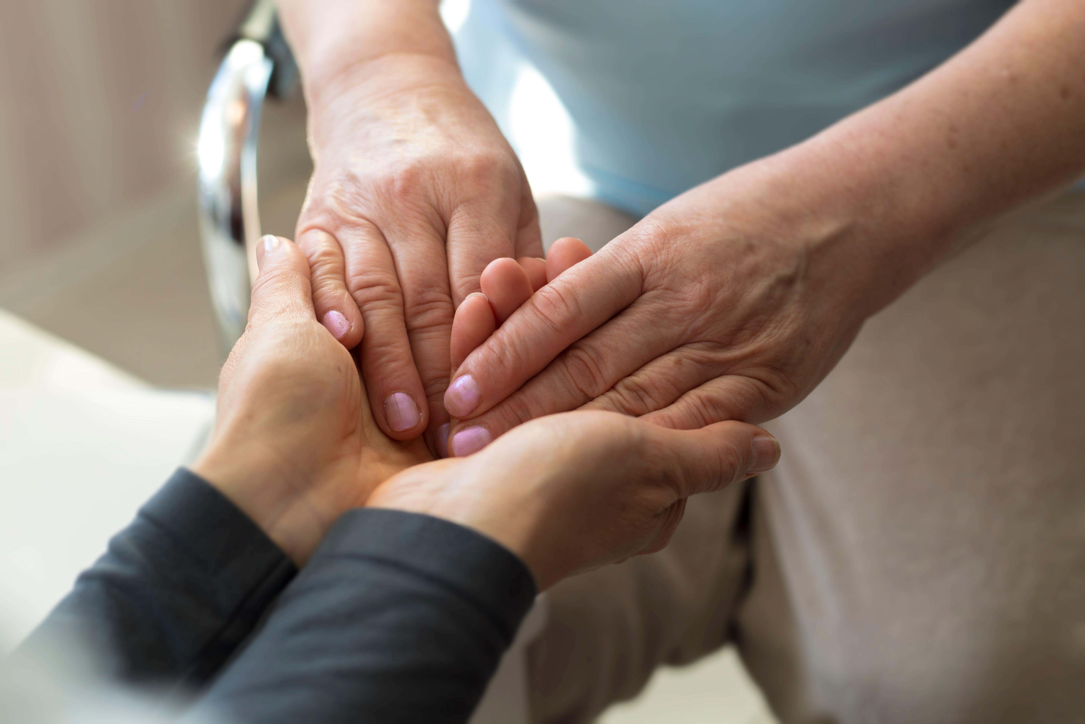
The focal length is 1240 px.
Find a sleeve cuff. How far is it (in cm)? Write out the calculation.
Location: (439, 558)
Edge pixels: (338, 521), (533, 595)
Size in pixels = √((533 - 338)² + (595 - 521)²) = 209 px
Real size ≈ 8.0 cm
Distance = focal length · real size / size in pixels = 1240 · 8.0 / 209 = 47.5 cm
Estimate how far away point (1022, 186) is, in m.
0.683
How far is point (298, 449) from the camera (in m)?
0.546
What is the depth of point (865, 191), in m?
0.657
